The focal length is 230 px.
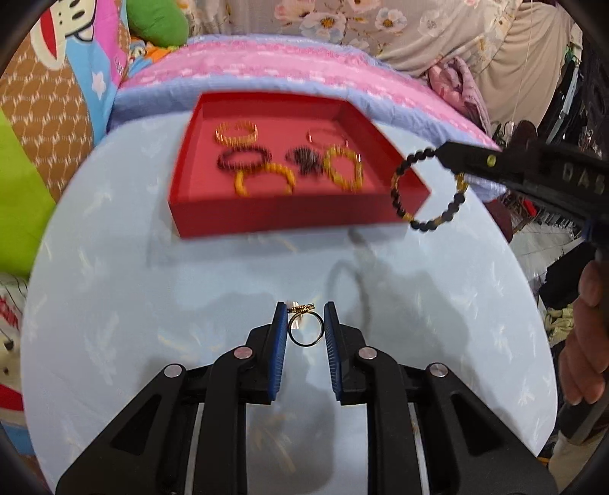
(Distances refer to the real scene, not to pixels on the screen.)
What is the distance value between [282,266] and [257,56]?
659mm

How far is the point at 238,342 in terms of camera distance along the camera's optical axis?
0.147 meters

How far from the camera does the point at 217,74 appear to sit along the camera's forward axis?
0.354 metres

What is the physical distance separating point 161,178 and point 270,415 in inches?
9.80

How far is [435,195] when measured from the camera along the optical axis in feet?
0.980

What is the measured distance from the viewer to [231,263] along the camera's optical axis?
0.591ft

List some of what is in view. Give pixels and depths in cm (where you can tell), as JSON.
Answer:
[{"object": "shallow red cardboard tray", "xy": [267, 217], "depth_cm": 18.3}, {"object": "pale blue round table", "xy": [114, 305], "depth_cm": 13.5}, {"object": "black-and-gold beaded bracelet", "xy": [426, 187]}]

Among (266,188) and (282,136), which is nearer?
(266,188)

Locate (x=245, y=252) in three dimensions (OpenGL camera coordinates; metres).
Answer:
(-0.049, -0.004, -0.188)

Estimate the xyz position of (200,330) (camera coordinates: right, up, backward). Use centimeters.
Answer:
(-7.3, -5.8, -14.6)

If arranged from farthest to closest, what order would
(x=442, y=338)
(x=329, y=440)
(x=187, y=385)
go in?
(x=442, y=338) > (x=329, y=440) > (x=187, y=385)

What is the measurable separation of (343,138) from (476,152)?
0.871ft

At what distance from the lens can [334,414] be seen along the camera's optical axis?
0.130 m

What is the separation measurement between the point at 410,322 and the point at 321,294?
83mm

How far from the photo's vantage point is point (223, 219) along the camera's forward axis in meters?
0.173

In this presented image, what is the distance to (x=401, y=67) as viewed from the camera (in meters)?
0.888

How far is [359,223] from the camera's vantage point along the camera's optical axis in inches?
8.80

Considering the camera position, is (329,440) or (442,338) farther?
(442,338)
